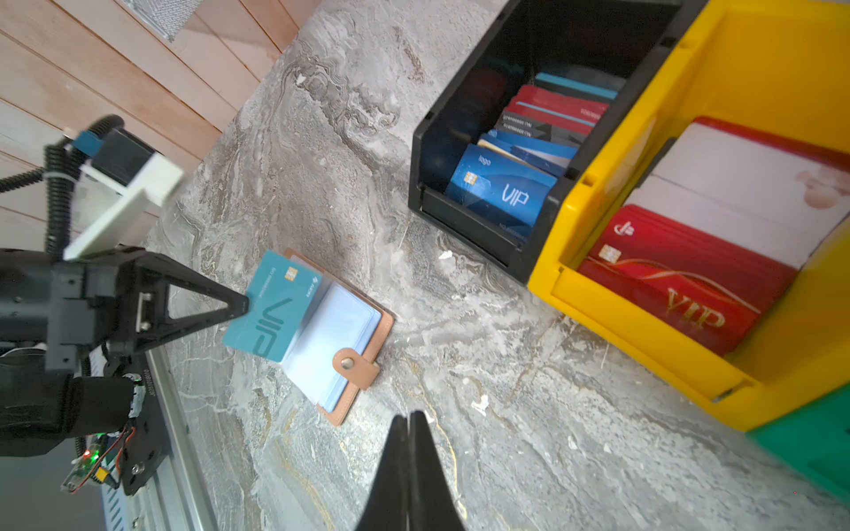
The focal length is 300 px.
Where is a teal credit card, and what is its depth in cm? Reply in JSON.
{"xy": [281, 290], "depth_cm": 26.9}
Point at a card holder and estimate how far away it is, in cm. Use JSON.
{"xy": [358, 367], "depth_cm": 24.1}
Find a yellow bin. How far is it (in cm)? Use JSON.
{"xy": [757, 67], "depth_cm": 17.0}
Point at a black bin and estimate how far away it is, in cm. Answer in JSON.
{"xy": [621, 37], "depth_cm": 20.7}
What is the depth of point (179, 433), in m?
0.346
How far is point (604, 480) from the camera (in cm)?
18.3
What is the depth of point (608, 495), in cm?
18.0
